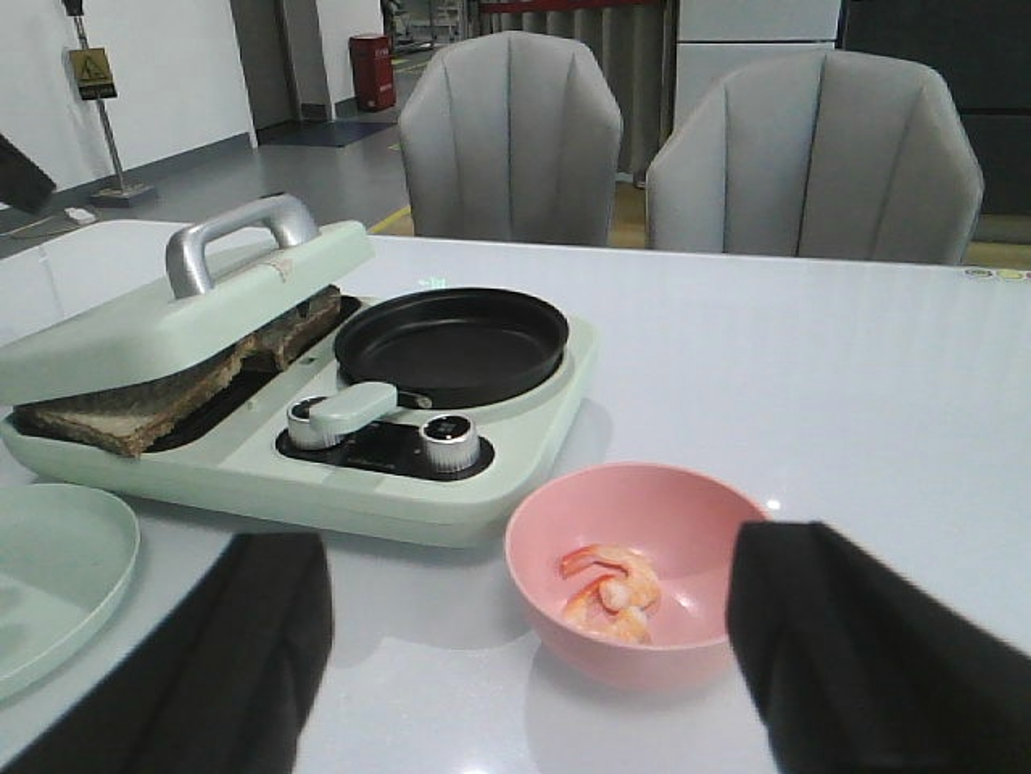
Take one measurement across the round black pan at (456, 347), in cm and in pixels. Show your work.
Real size ≈ 15.7 cm
Opposite edges: (335, 348), (563, 348)
Size in pixels = 563 - 335 = 228 px
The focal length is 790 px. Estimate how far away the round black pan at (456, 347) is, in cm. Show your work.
Distance = focal length · real size / size in pixels = 790 · 15.7 / 228 = 54.4 cm
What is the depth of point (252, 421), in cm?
49.5
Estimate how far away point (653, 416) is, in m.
0.595
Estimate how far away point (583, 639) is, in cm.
32.9
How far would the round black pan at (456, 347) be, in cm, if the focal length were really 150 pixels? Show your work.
Distance = focal length · real size / size in pixels = 150 · 15.7 / 228 = 10.3 cm
